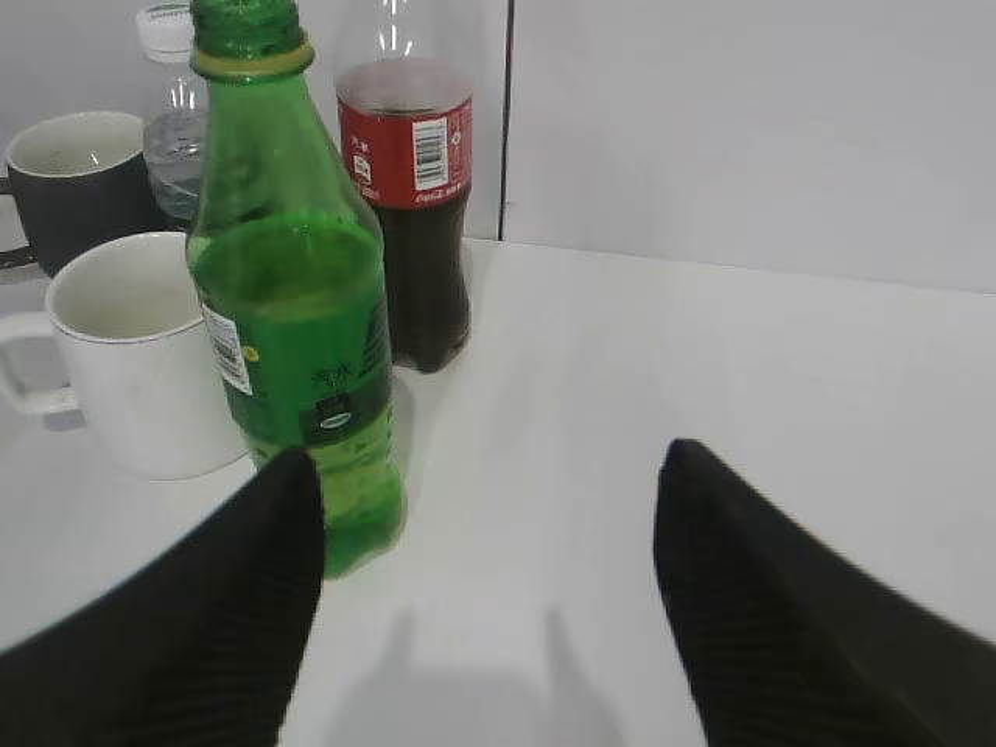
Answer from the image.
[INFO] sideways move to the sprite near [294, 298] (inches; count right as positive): -2.1
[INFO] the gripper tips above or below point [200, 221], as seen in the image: below
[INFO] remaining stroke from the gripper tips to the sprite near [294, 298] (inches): 4.0
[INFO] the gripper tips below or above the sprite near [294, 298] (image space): below
